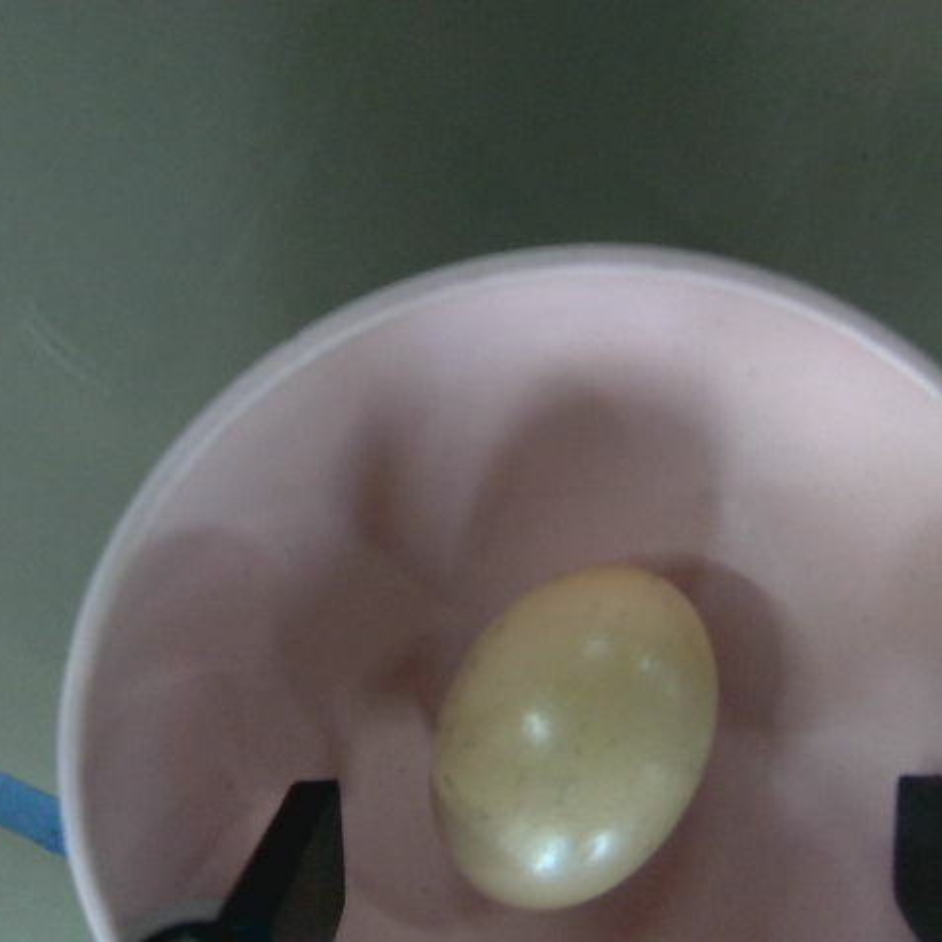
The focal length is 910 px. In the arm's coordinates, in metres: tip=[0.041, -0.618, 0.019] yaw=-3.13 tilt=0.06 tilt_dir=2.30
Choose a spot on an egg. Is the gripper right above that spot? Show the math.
Egg: pixel (581, 701)
Going straight down, the gripper lands at: (611, 799)
Gap right in the picture ≈ -0.007 m
Gap up in the picture ≈ 0.026 m
Picture right, in the arm's axes = (cos(yaw), sin(yaw)) = (cos(-3.13), sin(-3.13)) = (-1.000, -0.012)
Picture up, in the arm's axes = (-sin(yaw), cos(yaw)) = (0.012, -1.000)
Move = gap right · picture right + gap up · picture up = -0.007 · (-1.000, -0.012) + 0.026 · (0.012, -1.000) = (0.007, -0.026) m
Goal = tip + move = (0.041, -0.618) + (0.007, -0.026) = (0.048, -0.644) m
Distance to move = √(0.007² + (-0.026)²) = 0.027 m
Lined up (within 0.02 m)? 0.027 ≥ 0.02, so no
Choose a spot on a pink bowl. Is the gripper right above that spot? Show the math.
Pink bowl: pixel (503, 422)
Going straight down, the gripper lands at: (611, 799)
Gap right in the picture ≈ -0.018 m
Gap up in the picture ≈ 0.068 m
Picture right, in the arm's axes = (cos(yaw), sin(yaw)) = (cos(-3.13), sin(-3.13)) = (-1.000, -0.012)
Picture up, in the arm's axes = (-sin(yaw), cos(yaw)) = (0.012, -1.000)
Move = gap right · picture right + gap up · picture up = -0.018 · (-1.000, -0.012) + 0.068 · (0.012, -1.000) = (0.019, -0.068) m
Goal = tip + move = (0.041, -0.618) + (0.019, -0.068) = (0.060, -0.686) m
Distance to move = √(0.019² + (-0.068)²) = 0.071 m
Lined up (within 0.02 m)? 0.071 ≥ 0.02, so no
